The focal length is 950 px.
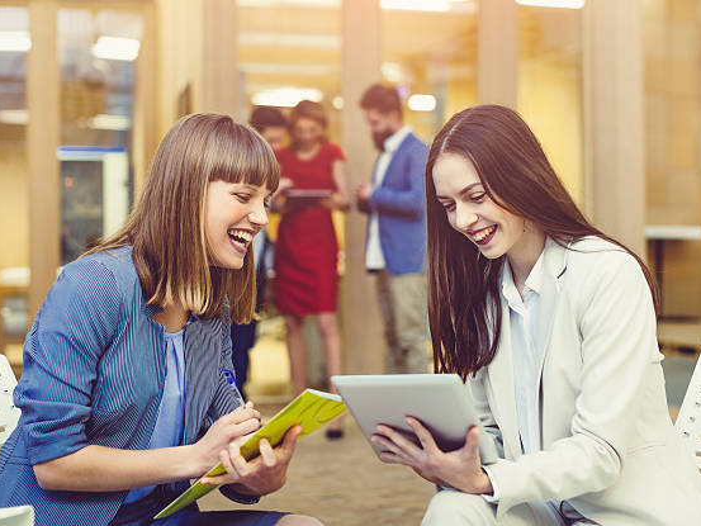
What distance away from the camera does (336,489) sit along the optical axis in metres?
4.25

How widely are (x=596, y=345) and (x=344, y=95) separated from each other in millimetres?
4609

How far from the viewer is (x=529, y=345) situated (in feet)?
6.93

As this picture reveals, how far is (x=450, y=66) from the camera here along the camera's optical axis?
6.52 metres

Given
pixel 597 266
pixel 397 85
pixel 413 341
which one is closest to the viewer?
pixel 597 266

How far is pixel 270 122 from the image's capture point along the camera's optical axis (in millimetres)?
5079

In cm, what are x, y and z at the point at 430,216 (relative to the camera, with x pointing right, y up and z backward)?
(19, 11, -223)

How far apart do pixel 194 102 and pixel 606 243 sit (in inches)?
180

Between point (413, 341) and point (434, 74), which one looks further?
point (434, 74)

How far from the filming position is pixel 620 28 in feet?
21.7

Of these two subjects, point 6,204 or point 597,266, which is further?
point 6,204

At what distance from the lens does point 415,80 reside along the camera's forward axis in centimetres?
642

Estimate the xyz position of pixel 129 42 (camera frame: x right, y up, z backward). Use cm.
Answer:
(-157, 157, -675)

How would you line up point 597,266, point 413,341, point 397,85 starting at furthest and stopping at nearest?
1. point 397,85
2. point 413,341
3. point 597,266

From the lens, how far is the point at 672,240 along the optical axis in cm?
662

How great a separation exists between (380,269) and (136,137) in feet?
7.58

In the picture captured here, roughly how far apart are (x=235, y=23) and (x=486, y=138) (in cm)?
453

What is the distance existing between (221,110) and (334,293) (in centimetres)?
152

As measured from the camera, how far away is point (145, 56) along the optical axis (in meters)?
6.77

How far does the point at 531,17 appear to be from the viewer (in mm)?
6654

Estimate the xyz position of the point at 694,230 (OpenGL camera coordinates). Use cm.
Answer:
(238, 23, -658)

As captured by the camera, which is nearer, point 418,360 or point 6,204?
point 418,360

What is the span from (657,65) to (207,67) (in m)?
3.12
